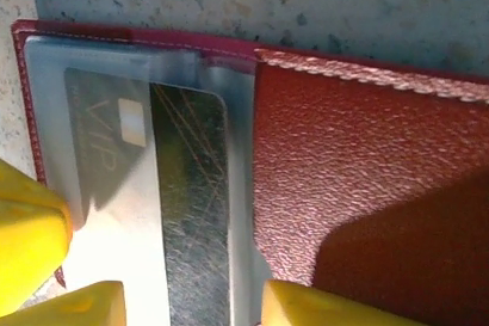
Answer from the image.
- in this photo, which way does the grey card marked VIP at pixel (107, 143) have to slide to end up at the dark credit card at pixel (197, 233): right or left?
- right
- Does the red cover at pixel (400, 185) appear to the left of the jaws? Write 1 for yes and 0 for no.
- 0
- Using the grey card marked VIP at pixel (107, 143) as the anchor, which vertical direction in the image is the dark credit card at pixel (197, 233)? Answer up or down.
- down
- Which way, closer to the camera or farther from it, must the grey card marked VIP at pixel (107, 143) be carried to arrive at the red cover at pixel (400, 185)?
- closer
